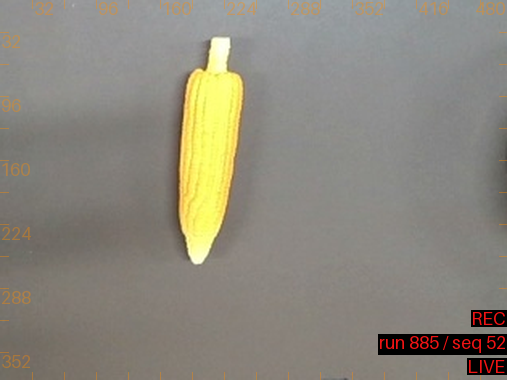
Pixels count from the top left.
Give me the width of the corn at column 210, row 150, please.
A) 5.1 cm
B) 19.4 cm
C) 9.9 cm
A)
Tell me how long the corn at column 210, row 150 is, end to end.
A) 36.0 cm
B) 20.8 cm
B)
